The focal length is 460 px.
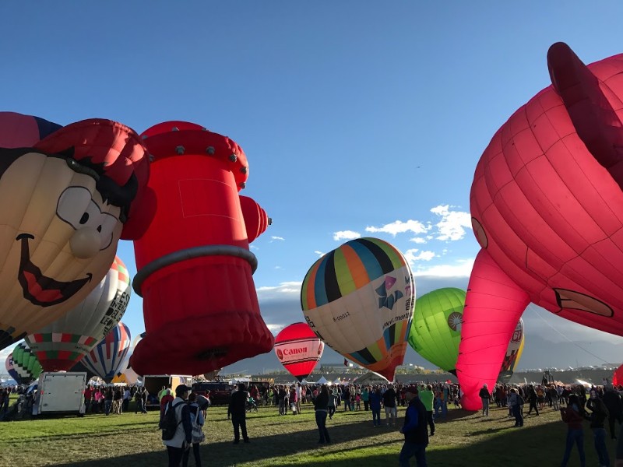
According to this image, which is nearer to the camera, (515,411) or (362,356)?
(515,411)

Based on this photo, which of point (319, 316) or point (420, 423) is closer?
point (420, 423)

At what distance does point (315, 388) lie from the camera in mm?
31844

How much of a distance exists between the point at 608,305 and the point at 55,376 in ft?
62.2

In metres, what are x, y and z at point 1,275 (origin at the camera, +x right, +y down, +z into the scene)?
(-4.98, 0.67, 7.35)

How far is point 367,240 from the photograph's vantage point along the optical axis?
25172 mm

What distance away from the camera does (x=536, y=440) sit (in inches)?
441

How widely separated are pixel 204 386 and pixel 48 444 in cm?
1731

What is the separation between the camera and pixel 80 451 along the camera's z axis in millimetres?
9367

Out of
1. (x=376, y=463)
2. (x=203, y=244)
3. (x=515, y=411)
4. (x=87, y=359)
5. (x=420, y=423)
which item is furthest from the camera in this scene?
(x=87, y=359)

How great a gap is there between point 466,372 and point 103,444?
10461mm

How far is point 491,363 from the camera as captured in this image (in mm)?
13953

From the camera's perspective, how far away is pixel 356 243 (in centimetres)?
2491

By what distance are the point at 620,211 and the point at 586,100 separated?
2075 millimetres

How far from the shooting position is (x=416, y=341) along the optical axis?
30.8 metres

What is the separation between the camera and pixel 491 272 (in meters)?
13.5

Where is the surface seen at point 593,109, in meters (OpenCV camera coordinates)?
(4.84, -2.14, 7.88)

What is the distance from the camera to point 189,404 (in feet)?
21.0

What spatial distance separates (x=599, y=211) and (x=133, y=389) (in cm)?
3533

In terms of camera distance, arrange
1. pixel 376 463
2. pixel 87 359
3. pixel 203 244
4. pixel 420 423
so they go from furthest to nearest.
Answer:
pixel 87 359 > pixel 203 244 > pixel 376 463 > pixel 420 423

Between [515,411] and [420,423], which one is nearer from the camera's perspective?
[420,423]

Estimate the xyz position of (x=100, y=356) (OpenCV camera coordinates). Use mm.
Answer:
(-16103, 9342, 34906)

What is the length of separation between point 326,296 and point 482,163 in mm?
14295
